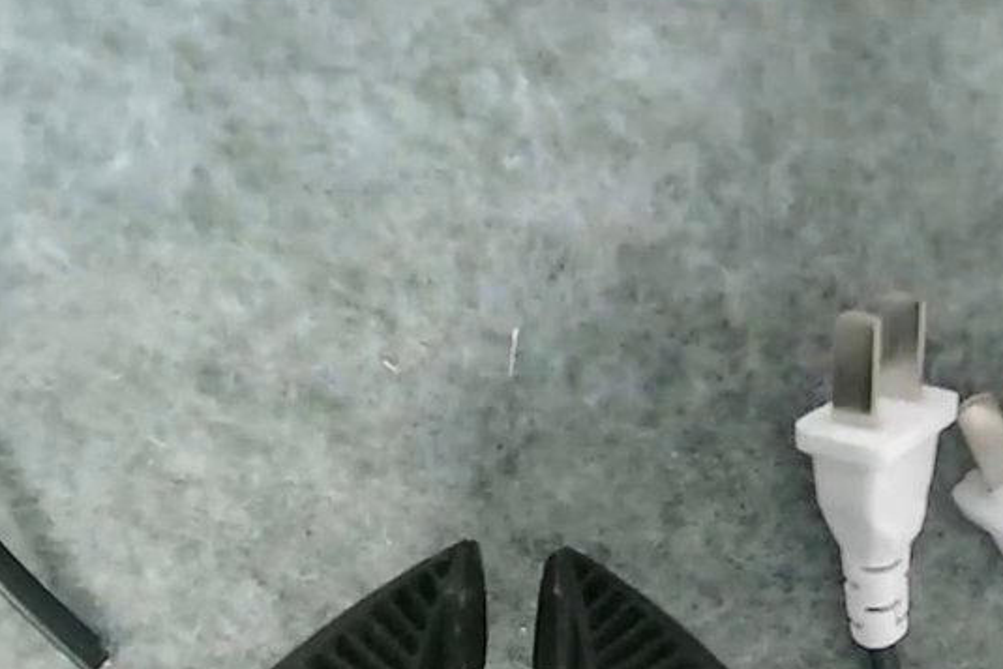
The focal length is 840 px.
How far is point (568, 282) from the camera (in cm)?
12.5
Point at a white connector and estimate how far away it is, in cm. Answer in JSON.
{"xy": [867, 441], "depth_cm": 11.4}
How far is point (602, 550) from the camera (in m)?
0.13
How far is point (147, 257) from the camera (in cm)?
12.1
